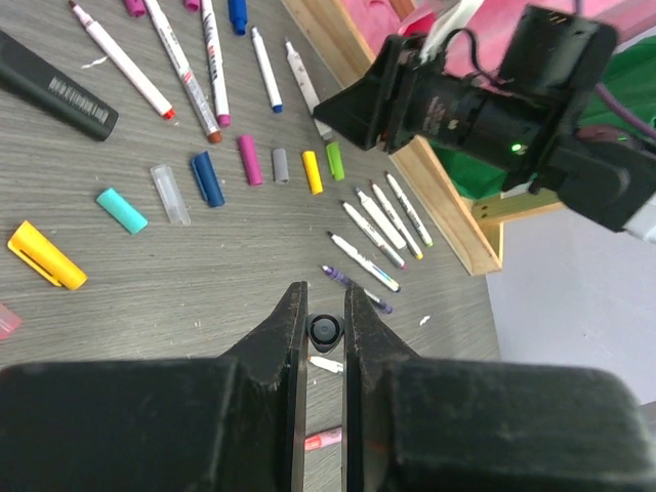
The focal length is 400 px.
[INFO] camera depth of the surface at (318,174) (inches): 15.8
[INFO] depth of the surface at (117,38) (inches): 10.8
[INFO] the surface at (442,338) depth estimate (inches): 22.3
